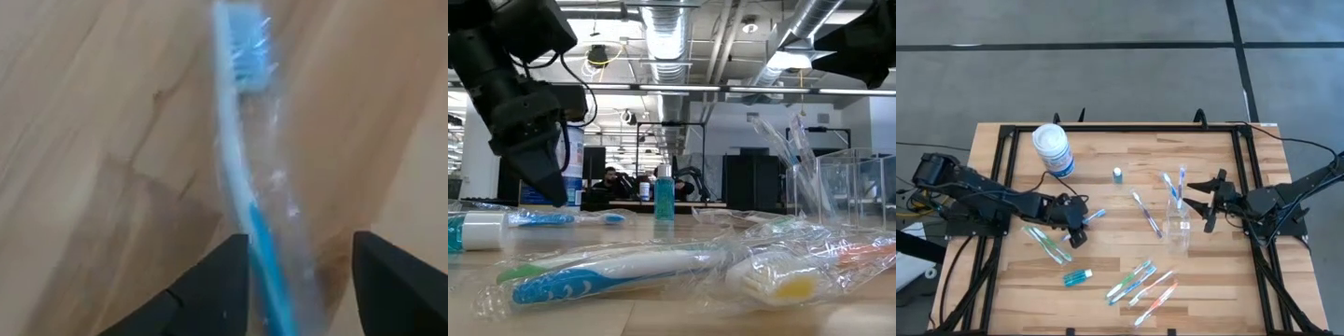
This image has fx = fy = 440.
Viewed through the wrist-mounted camera, the blue-and-white toothbrush at (242, 185) is displaced vertically from the gripper's boresight by 4 mm up.
The off-center distance of the blue-and-white toothbrush at (242, 185) from the gripper centerline is 17 mm to the left.
The approach-axis offset between the TCP and the blue-and-white toothbrush at (242, 185) is 29 mm.
